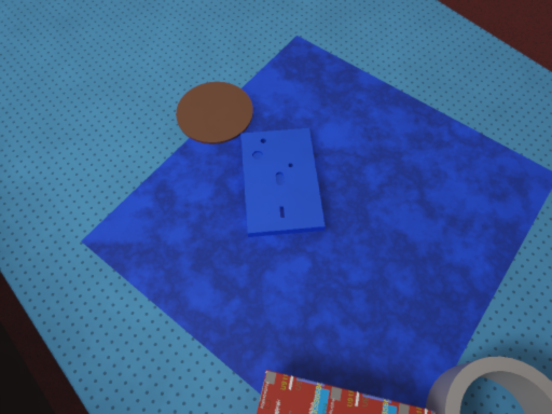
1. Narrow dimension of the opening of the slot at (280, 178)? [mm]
9
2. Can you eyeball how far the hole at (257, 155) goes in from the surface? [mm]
4
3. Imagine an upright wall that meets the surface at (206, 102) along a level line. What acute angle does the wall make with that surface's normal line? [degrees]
0
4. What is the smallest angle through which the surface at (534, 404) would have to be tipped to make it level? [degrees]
90
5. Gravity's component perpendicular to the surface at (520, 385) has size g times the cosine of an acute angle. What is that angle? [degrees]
90
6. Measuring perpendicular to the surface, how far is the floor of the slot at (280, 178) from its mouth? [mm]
4
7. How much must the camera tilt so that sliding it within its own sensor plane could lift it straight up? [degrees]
63
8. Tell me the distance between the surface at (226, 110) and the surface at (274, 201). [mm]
138
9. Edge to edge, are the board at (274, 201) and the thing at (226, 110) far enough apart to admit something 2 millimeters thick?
Yes.
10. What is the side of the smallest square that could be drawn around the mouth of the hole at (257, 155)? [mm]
12
